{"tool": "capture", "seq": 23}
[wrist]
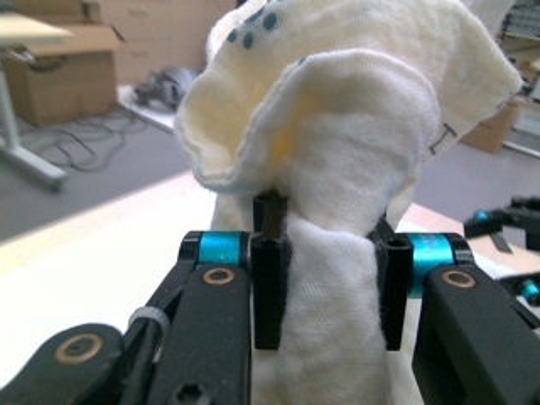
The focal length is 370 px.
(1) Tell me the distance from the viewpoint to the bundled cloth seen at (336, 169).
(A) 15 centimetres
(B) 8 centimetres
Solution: (B) 8 centimetres
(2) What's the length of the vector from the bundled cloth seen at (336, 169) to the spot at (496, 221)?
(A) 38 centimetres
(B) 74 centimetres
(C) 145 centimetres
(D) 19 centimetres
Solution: (A) 38 centimetres
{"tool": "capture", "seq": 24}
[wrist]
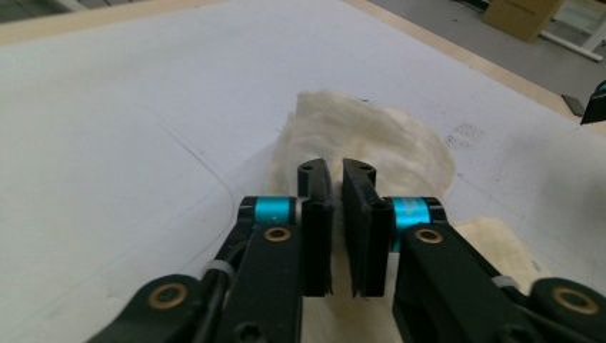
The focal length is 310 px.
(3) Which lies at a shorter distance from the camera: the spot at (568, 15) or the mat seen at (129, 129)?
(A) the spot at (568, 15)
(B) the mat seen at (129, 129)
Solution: (B) the mat seen at (129, 129)
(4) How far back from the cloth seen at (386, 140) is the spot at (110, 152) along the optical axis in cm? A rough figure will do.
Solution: 3 centimetres.
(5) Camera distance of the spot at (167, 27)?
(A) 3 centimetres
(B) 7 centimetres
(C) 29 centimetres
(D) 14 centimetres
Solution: (C) 29 centimetres
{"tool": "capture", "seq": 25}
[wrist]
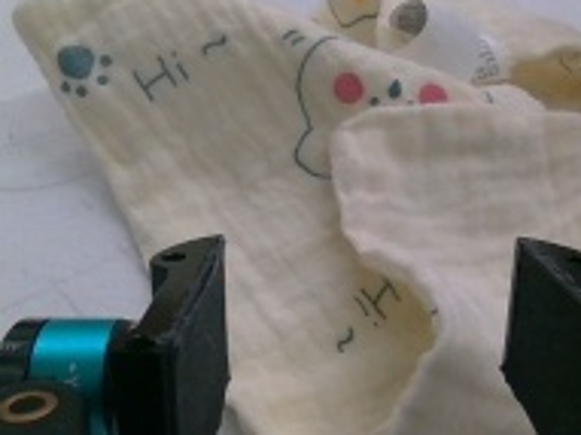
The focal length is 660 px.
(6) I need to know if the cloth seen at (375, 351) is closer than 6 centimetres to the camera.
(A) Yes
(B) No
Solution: (B) No
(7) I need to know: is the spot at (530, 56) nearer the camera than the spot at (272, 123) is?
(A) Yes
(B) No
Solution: (B) No
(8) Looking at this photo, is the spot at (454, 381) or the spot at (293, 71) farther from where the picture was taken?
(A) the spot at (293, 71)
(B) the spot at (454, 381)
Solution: (A) the spot at (293, 71)
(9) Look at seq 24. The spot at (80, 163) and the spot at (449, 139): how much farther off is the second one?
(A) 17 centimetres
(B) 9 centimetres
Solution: (B) 9 centimetres
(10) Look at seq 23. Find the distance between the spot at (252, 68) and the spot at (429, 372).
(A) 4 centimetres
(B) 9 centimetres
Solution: (B) 9 centimetres
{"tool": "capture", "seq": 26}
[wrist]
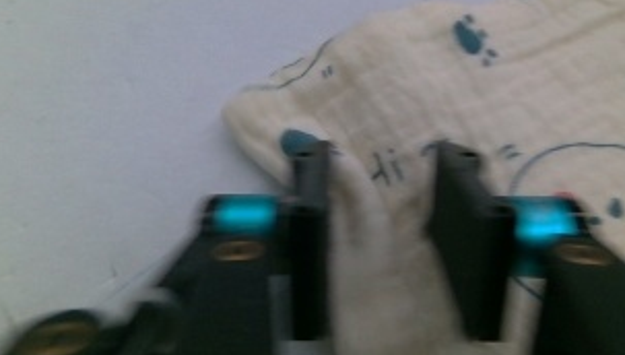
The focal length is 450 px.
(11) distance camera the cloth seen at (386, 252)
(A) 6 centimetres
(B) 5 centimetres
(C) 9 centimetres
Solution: (C) 9 centimetres
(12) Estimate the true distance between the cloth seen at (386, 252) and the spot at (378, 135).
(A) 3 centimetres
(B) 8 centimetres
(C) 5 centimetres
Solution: (A) 3 centimetres
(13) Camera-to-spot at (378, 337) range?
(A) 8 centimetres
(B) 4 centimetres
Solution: (A) 8 centimetres
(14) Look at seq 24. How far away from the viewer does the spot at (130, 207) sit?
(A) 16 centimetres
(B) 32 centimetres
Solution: (A) 16 centimetres
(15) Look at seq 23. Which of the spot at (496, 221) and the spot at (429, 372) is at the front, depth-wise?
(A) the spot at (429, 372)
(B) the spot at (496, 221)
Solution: (A) the spot at (429, 372)
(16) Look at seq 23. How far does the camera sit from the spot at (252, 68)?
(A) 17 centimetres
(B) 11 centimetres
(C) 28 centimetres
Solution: (B) 11 centimetres
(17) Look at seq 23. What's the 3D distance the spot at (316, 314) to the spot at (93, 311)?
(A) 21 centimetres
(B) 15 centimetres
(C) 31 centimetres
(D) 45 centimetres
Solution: (C) 31 centimetres
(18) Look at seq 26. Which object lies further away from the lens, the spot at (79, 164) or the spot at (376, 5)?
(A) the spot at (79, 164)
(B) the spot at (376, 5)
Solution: (B) the spot at (376, 5)
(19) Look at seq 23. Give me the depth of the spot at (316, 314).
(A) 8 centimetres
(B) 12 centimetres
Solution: (A) 8 centimetres
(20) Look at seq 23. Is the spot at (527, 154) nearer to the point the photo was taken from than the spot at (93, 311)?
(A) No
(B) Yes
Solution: (A) No
